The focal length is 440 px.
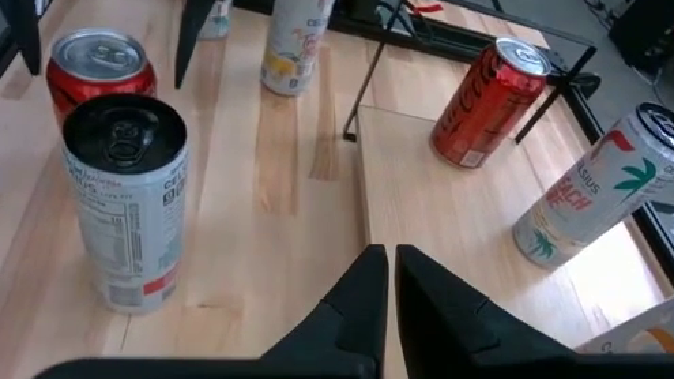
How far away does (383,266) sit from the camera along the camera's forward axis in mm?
91

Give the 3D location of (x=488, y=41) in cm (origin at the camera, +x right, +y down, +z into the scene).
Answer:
(25.0, -24.4, 72.1)

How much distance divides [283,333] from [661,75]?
371.8cm

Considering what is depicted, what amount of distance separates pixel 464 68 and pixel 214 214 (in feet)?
1.538

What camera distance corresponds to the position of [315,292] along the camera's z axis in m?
0.367

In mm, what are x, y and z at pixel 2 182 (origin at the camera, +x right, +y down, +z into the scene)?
(-257, -6, 349)

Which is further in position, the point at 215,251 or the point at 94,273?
the point at 215,251

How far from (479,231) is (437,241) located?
1.95 inches

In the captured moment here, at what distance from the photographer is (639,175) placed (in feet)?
0.988

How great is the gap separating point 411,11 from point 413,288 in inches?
26.17

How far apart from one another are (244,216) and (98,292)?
0.125m

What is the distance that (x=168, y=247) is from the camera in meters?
0.268

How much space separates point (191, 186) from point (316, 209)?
0.374 ft

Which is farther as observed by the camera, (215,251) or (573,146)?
(573,146)

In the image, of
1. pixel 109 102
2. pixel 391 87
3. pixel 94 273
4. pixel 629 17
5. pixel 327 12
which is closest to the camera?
pixel 109 102

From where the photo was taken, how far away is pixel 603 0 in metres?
3.645

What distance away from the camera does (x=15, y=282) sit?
0.307 meters

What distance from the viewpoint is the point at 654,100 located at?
282.2 centimetres

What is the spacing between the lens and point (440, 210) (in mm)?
403

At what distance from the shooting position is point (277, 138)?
1.527 feet

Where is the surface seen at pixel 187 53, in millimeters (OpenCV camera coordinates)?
(-101, -91, 303)

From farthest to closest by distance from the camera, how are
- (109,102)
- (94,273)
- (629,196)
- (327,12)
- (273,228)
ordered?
(327,12)
(273,228)
(629,196)
(94,273)
(109,102)

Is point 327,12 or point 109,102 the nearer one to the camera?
point 109,102
